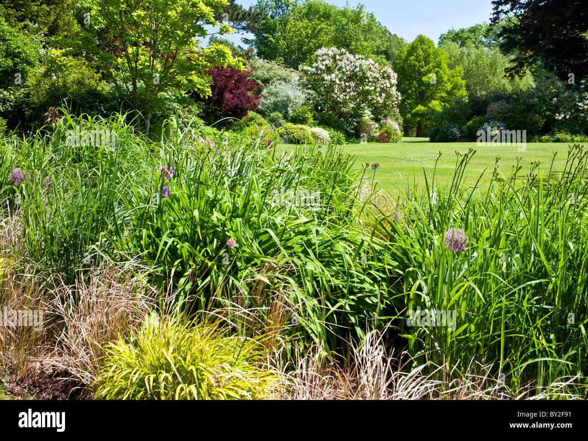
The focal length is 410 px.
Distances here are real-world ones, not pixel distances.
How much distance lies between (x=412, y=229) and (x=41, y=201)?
275 centimetres

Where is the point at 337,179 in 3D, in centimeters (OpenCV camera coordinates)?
(47, -45, 453)

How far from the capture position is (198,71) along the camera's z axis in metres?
12.2

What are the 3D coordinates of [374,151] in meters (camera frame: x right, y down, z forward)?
(2.98, -2.53, 15.28)

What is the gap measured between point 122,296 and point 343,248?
1.49m

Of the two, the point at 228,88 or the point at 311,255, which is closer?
the point at 311,255

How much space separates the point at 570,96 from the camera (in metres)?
20.9

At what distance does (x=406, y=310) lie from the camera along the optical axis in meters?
2.70

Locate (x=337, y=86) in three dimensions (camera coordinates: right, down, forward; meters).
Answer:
(2.47, -7.53, 23.37)

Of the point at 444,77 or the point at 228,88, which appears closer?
the point at 228,88

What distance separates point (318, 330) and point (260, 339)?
36 centimetres

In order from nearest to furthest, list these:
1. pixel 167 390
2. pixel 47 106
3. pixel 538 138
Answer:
pixel 167 390, pixel 47 106, pixel 538 138

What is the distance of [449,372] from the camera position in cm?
231

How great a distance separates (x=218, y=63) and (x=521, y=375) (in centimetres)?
1143

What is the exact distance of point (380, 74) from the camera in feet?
81.9

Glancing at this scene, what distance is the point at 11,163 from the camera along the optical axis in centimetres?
462

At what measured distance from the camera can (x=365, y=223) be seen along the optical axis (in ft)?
13.2

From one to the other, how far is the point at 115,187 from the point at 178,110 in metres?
12.1

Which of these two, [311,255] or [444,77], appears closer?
[311,255]

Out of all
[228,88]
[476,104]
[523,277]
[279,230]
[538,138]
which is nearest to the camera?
[523,277]

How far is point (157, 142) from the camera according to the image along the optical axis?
4492mm

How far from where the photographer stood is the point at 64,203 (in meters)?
3.19
